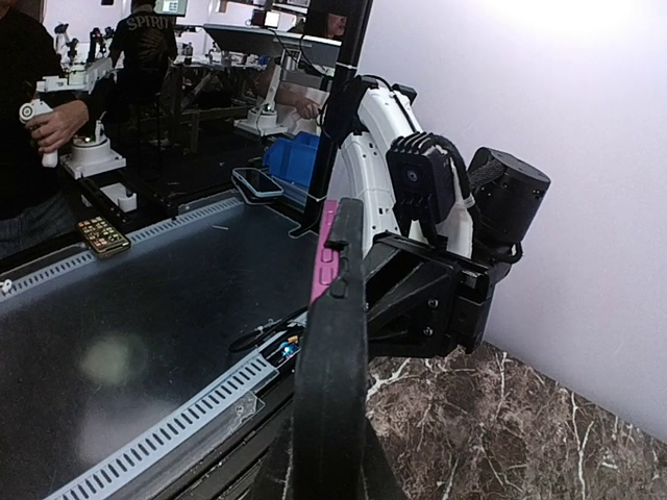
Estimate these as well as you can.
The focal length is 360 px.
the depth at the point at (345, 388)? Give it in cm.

approx. 5.4 centimeters

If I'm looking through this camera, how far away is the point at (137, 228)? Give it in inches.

approx. 25.6 inches

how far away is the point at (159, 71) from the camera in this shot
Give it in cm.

approx. 217.7 centimeters

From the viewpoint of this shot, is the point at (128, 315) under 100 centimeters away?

yes

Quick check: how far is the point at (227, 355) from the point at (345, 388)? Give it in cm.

approx. 44.5 centimeters

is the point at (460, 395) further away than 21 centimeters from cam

yes

